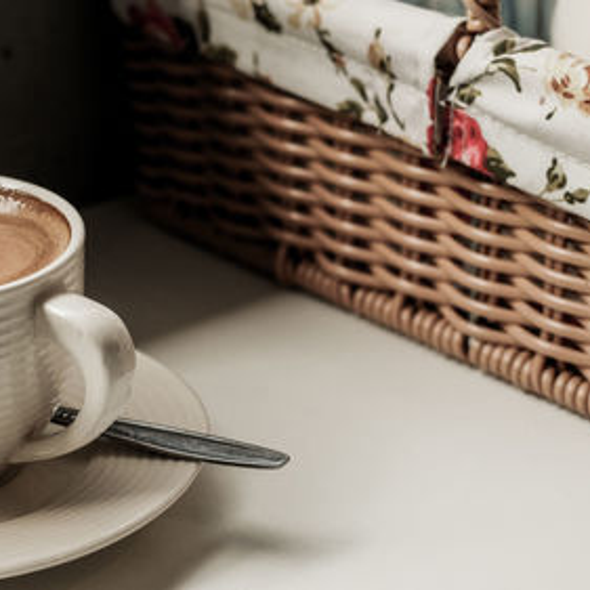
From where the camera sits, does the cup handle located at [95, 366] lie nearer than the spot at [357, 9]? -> Yes.
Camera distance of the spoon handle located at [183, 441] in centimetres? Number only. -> 57.9
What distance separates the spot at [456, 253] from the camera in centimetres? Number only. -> 65.2
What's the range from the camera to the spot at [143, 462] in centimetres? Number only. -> 57.8
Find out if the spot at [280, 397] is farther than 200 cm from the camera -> No.
